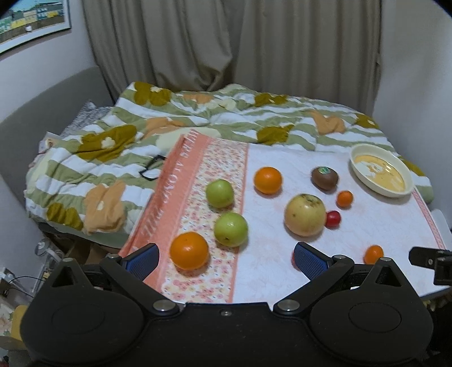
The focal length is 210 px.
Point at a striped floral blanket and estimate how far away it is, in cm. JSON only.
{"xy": [90, 185], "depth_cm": 74.6}
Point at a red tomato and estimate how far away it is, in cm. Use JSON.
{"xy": [333, 217], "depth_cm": 33.7}
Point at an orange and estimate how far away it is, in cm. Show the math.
Position in the image: (189, 250)
Opposite edges: (173, 262), (205, 240)
Span in pixels = sqrt((205 - 173)^2 + (262 - 240)^2) = 39 px
Real span ≈ 5.6 cm
Distance = focal length * real span / span in pixels = 210 * 5.6 / 39 = 30.2 cm
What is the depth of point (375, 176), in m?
0.432
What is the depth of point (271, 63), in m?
1.273
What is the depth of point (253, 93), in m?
1.278
